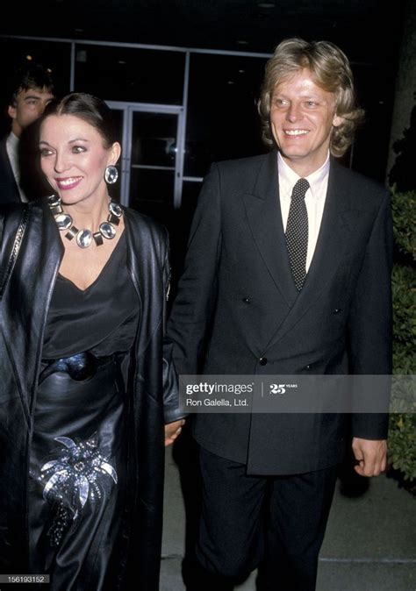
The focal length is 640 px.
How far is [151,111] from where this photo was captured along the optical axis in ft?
46.5

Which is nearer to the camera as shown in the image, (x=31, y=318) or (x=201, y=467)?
(x=31, y=318)

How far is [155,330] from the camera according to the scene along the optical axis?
91.6 inches

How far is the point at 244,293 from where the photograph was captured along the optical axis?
91.3 inches

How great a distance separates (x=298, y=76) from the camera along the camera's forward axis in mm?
2316

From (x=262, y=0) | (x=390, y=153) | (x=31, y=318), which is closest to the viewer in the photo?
(x=31, y=318)

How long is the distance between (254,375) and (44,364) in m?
0.75

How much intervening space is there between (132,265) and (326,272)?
70 centimetres

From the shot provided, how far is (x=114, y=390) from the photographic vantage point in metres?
2.33

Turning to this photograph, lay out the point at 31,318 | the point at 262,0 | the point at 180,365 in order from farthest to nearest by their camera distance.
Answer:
the point at 262,0, the point at 180,365, the point at 31,318

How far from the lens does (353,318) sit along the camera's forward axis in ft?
8.00

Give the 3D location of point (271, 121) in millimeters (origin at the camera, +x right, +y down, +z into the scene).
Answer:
(237, -650, 2383)

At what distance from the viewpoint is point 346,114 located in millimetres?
2436

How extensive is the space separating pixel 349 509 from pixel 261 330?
6.66 feet

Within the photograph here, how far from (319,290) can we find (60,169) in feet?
3.28

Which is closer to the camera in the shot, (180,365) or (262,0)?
(180,365)

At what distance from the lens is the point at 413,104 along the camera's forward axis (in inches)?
215

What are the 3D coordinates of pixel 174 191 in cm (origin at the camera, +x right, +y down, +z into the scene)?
(-76, -234, 1436)

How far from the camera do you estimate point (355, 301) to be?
2420 millimetres

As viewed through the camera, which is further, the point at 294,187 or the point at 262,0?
the point at 262,0

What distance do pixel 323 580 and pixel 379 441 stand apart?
3.45 ft

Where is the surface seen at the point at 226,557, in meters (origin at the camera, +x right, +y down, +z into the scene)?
(0.07, 1.02, 2.49)

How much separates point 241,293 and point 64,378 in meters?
0.69
